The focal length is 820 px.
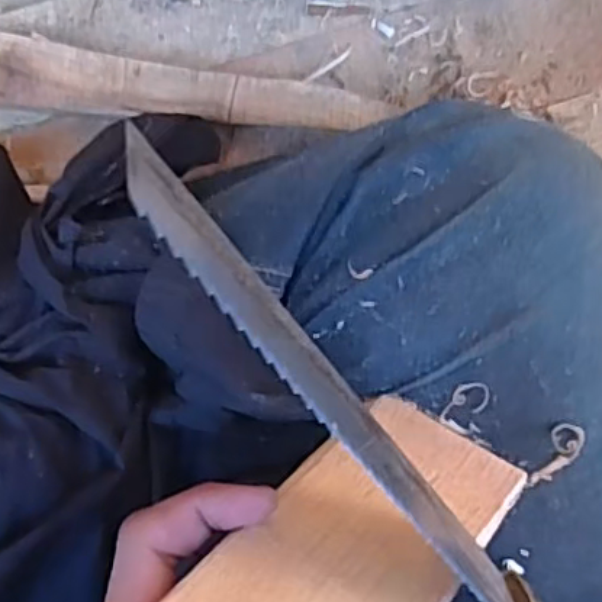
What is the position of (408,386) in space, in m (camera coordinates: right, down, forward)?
(0.039, 0.031, 0.302)

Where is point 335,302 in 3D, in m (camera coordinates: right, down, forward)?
(0.012, 0.001, 0.306)

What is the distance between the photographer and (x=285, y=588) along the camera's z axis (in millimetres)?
224

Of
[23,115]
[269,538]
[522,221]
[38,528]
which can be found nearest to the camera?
[269,538]

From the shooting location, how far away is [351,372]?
0.985 feet

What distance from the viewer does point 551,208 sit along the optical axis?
0.992 ft

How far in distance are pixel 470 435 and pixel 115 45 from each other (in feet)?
1.11

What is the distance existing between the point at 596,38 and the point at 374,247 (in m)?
0.31

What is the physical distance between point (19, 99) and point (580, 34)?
1.143 feet

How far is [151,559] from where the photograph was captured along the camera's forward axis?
0.744 feet

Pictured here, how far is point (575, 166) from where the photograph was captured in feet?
1.02

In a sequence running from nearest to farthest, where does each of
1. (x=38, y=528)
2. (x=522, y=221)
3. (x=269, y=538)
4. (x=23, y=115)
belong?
(x=269, y=538), (x=38, y=528), (x=522, y=221), (x=23, y=115)

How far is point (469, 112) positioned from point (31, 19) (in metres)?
0.30

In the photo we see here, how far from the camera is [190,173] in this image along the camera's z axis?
0.40 metres

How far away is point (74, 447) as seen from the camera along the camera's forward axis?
0.29 metres

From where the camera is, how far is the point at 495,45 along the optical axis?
1.706ft

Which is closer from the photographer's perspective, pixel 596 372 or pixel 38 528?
pixel 38 528

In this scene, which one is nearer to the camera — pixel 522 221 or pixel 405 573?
pixel 405 573

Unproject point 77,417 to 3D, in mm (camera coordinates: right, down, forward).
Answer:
(-80, 42, 288)

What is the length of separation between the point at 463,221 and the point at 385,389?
0.07 m

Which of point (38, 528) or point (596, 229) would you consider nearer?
point (38, 528)

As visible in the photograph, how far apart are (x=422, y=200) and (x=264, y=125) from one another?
0.20 meters

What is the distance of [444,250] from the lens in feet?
0.98
